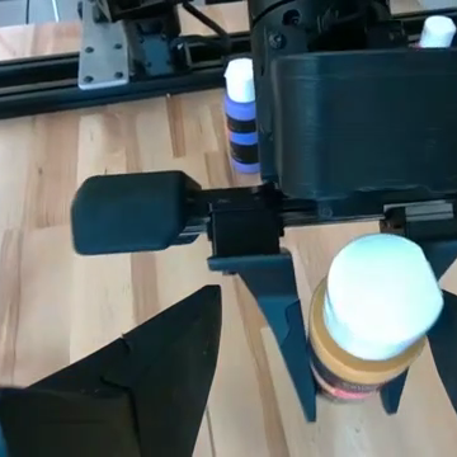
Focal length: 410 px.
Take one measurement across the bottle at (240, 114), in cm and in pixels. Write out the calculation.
True size ~ 9.8 cm
Endpoints: (236, 58), (244, 171)
Size in the image = sqrt((244 - 236)**2 + (171 - 58)**2) = 113 px
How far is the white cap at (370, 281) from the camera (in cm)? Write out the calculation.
True size ~ 2.7 cm
Endpoints: (351, 243), (404, 349)
Size in the image = sqrt((404 - 351)**2 + (349 - 243)**2) = 119 px
Distance from the camera = focal length * true size / size in the image = 410 * 2.7 / 119 = 9.3 cm
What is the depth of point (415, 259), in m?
0.10
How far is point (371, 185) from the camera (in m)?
0.10
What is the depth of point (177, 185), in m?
0.14
